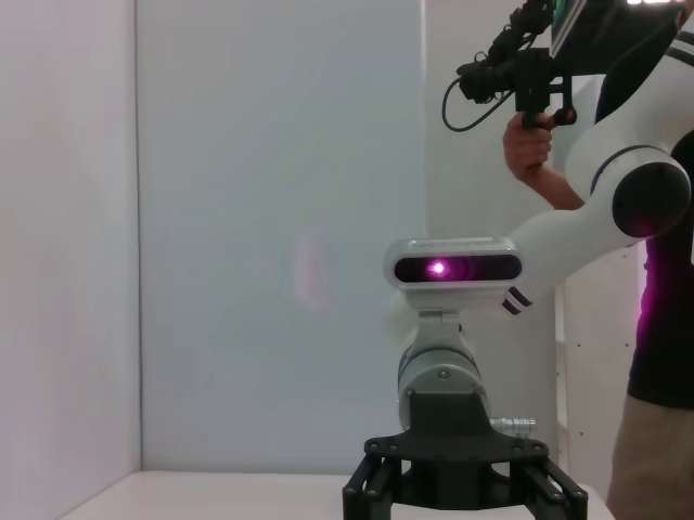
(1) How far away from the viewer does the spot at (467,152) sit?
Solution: 153.9 cm.
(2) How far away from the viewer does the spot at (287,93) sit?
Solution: 85.4 cm.
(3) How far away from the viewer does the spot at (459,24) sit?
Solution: 155.6 cm.
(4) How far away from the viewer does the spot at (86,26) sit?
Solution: 77.6 cm.
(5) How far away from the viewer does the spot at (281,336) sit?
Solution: 87.1 cm.
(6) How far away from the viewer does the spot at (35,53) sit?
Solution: 68.4 cm.
